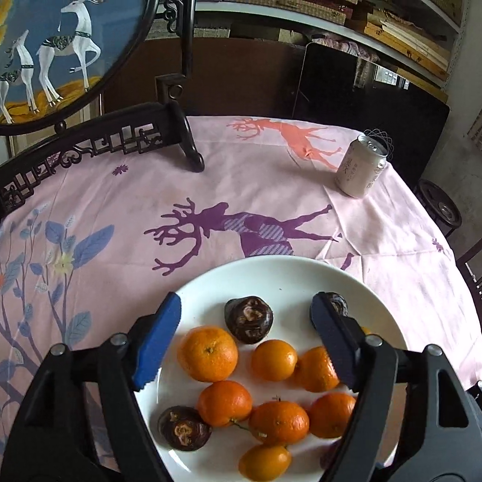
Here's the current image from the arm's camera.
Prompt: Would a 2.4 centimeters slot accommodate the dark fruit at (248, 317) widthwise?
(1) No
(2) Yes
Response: 1

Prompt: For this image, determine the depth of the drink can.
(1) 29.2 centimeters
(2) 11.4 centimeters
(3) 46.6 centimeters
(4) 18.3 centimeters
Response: 1

